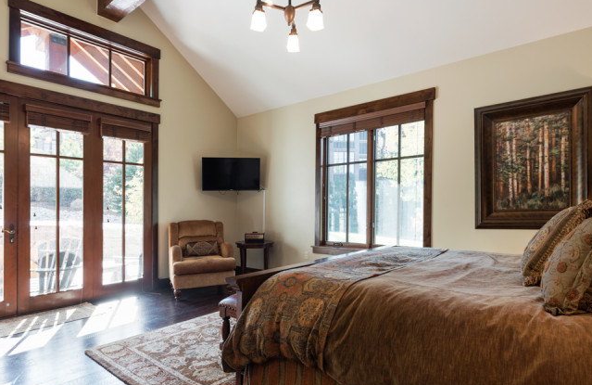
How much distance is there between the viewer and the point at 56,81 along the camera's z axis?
3831mm

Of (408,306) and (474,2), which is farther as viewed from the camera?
(474,2)

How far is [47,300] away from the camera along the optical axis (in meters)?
3.69

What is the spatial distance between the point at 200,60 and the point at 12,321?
12.6 feet

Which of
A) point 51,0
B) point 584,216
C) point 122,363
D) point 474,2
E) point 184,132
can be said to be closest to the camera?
point 584,216

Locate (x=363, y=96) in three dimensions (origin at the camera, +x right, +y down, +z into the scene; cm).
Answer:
(87, -123, 453)

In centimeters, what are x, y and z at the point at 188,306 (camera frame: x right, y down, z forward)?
(-121, 129, 387)

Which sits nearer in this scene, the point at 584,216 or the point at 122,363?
the point at 584,216

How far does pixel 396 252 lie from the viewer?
254cm

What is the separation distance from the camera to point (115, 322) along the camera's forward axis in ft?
10.9

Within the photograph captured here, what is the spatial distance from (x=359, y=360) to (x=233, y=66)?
14.7 feet

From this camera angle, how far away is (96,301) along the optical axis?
13.3 feet

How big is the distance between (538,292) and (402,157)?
2.97m

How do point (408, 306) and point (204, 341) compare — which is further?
point (204, 341)

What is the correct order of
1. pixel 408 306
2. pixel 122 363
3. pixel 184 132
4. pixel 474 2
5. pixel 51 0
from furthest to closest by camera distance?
pixel 184 132 > pixel 51 0 > pixel 474 2 > pixel 122 363 > pixel 408 306

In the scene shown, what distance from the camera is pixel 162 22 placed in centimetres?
474

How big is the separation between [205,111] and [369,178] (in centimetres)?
272

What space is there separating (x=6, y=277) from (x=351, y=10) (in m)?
4.39

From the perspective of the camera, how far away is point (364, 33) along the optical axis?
381cm

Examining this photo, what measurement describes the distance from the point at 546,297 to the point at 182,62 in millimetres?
5153

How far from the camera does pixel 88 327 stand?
3.18 meters

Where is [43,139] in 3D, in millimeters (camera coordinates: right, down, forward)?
(-2722, -564, 3741)

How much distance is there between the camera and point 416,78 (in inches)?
161
